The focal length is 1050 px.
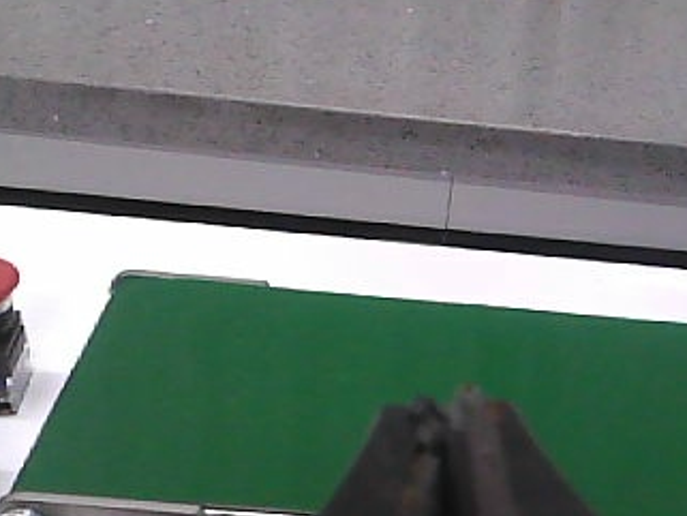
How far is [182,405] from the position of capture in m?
0.47

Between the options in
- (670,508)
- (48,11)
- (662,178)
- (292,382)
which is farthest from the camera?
(48,11)

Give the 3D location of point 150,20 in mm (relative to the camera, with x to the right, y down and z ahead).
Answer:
(-137, -170, 765)

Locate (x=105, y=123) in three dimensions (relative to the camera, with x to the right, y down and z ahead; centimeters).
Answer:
(-15.1, -8.7, 68.8)

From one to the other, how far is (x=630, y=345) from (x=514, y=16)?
385 millimetres

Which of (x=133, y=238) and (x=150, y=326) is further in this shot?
(x=133, y=238)

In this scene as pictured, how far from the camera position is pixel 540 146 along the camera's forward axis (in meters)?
0.65

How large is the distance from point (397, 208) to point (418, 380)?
0.23 m

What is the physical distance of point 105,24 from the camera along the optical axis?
0.75 meters

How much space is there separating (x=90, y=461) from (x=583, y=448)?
205 millimetres

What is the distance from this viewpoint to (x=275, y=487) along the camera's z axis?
428 millimetres

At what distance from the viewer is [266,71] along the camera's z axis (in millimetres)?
699

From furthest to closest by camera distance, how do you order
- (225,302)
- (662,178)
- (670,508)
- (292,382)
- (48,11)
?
1. (48,11)
2. (662,178)
3. (225,302)
4. (292,382)
5. (670,508)

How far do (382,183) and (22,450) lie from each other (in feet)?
0.91

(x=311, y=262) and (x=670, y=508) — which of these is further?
(x=311, y=262)

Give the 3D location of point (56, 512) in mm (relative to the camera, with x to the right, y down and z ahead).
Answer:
(-109, 97, 418)

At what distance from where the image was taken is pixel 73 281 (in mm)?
659

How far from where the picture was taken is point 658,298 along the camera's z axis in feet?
2.18

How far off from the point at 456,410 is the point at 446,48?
655mm

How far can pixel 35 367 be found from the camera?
59.4 cm

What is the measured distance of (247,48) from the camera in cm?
73.2

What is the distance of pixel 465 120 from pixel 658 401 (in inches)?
9.60

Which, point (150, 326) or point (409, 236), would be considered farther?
point (409, 236)
